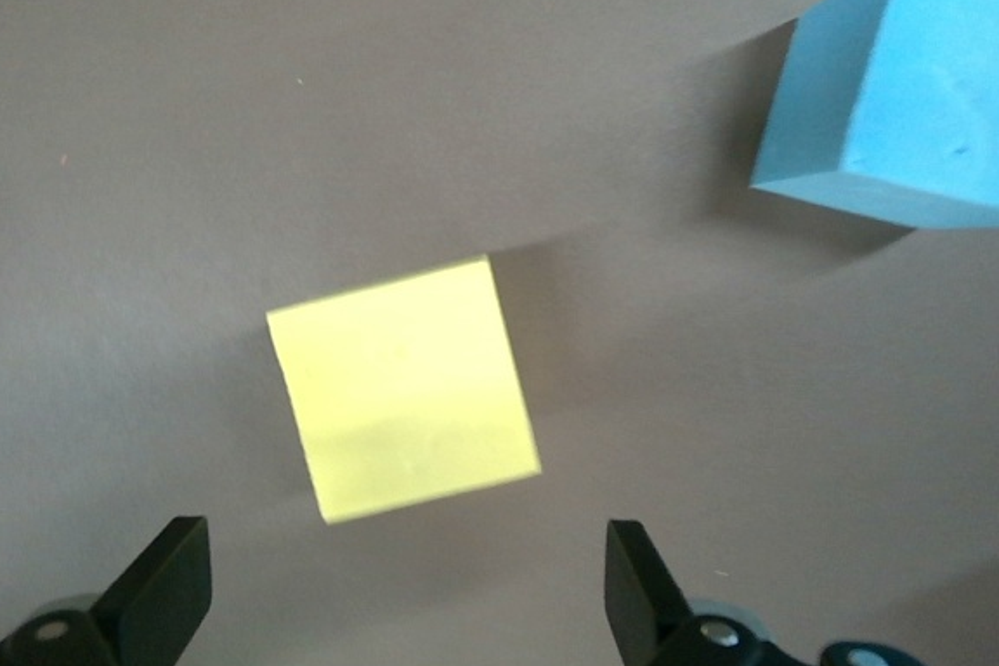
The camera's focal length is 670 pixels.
[request] Where is the yellow block relative to my fingertips, in my own frame? No need to be exact.
[reply] Approximately 0 cm left, 4 cm up and 2 cm forward.
